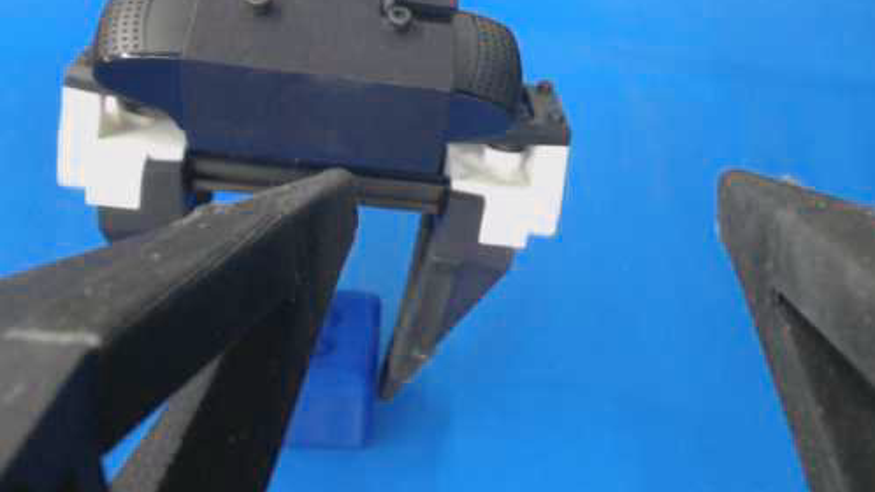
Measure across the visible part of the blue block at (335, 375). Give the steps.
Real span ≈ 5.2 cm
Endpoints: (328, 447), (344, 293)
Span in pixels = √((344 − 328)² + (447 − 293)²) = 155 px
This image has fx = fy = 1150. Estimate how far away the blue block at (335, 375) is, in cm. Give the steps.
Distance = focal length × real span ÷ span in pixels = 1150 × 5.2 ÷ 155 = 38.6 cm
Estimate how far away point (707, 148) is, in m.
0.532
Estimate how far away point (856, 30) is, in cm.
61.0
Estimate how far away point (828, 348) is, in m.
0.133
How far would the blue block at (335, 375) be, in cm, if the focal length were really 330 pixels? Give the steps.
Distance = focal length × real span ÷ span in pixels = 330 × 5.2 ÷ 155 = 11.1 cm
